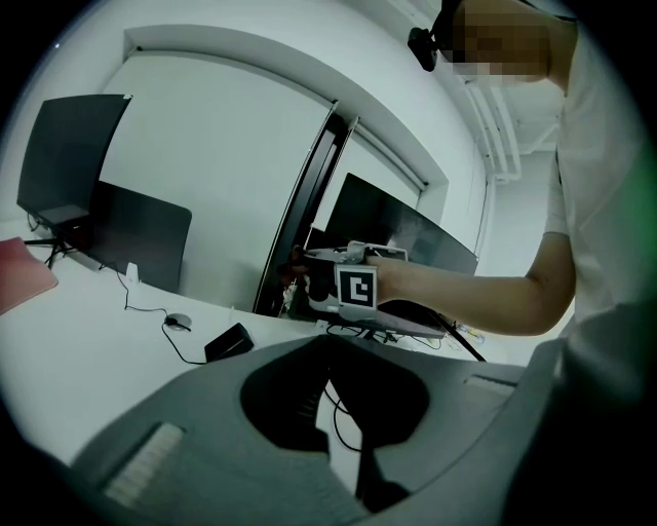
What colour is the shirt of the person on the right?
White
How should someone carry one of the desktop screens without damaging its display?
Hold it by the frame or stand
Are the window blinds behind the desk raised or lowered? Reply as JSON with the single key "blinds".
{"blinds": "lowered"}
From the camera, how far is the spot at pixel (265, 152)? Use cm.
approximately 53.4 cm
